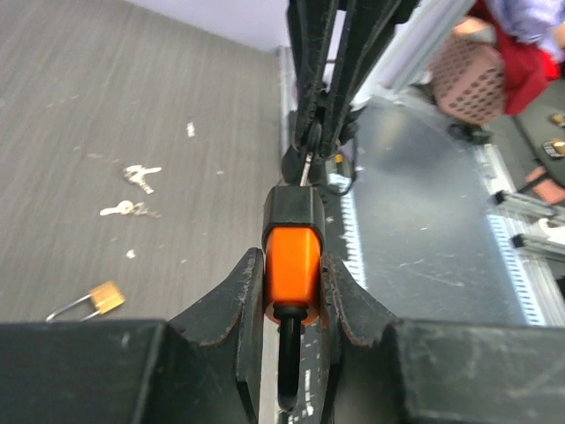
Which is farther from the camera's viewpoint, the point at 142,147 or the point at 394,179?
the point at 394,179

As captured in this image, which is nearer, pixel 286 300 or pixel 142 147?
pixel 286 300

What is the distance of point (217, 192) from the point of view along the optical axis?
563 mm

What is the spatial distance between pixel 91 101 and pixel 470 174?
2.511 feet

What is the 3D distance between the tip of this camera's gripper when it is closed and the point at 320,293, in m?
0.036

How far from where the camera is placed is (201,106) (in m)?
0.646

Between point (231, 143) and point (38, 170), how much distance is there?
0.894ft

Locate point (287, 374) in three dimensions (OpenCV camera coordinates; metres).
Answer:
(0.002, 0.050, 0.116)

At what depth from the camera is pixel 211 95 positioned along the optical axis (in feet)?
2.201

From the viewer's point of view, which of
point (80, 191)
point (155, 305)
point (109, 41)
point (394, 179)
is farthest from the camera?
point (394, 179)

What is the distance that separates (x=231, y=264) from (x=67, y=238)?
19.6 cm

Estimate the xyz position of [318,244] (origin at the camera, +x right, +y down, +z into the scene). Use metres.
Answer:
(0.013, 0.011, 0.133)

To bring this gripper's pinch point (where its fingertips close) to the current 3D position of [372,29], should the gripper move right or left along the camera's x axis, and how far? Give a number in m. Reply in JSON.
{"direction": "right", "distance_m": 0.031}

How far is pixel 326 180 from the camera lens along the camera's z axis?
2.135 feet

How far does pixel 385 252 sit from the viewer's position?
2.039ft

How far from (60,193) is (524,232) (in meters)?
0.868

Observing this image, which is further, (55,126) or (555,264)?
(555,264)

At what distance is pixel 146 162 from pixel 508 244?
701mm

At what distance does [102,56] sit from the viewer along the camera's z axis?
62.4cm

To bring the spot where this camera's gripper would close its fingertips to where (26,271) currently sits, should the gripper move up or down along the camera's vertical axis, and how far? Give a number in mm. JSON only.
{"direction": "down", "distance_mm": 45}

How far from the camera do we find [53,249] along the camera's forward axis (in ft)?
1.423

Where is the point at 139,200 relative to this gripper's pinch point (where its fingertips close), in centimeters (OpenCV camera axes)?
(-19.0, -3.4, 35.9)

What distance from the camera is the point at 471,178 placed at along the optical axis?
33.22 inches

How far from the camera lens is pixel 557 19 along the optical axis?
736mm

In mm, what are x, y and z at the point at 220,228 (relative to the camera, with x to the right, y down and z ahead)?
(-86, 23, 531)

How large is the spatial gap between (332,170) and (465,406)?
2.166ft

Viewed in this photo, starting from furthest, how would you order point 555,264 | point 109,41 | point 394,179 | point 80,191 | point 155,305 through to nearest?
point 555,264 → point 394,179 → point 109,41 → point 80,191 → point 155,305
